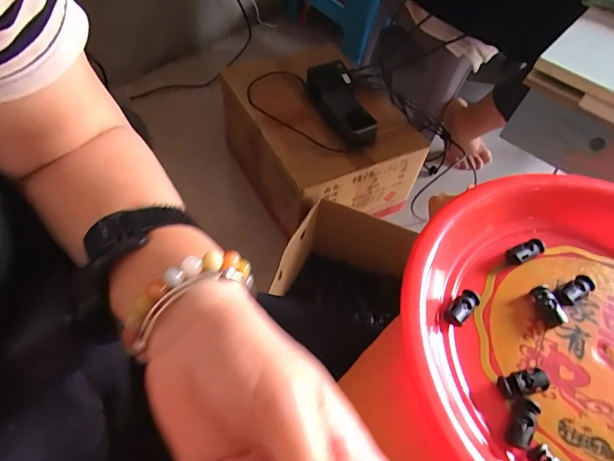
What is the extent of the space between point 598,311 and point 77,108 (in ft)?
1.198

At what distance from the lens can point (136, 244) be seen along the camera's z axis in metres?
0.221

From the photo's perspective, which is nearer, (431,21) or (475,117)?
(431,21)

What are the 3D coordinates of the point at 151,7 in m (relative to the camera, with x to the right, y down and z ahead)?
(-0.390, -0.557, 1.060)

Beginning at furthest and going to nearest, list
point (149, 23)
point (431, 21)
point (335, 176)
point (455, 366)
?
1. point (149, 23)
2. point (431, 21)
3. point (335, 176)
4. point (455, 366)

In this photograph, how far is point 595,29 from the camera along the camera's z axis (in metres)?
0.491

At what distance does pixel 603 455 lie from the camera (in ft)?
0.817

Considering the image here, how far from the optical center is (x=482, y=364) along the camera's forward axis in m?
0.275

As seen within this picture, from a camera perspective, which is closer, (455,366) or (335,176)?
(455,366)

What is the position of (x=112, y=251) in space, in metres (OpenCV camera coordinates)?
(-0.104, 0.011, 0.226)

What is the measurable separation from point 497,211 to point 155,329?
0.258 metres

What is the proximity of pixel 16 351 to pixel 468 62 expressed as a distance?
0.927 meters

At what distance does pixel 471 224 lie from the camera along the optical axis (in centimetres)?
31.9

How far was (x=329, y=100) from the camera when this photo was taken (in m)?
0.857

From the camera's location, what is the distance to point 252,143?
0.852 m

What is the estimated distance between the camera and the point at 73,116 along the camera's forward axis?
0.263 meters

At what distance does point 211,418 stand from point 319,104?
30.29 inches

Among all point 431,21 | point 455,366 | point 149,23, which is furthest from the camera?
point 149,23

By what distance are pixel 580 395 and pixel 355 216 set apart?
0.517 meters

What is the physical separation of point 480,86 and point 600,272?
1.139m

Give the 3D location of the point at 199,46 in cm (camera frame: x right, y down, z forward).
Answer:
(-30.0, -51.1, 118.6)

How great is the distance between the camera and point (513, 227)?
1.091 feet
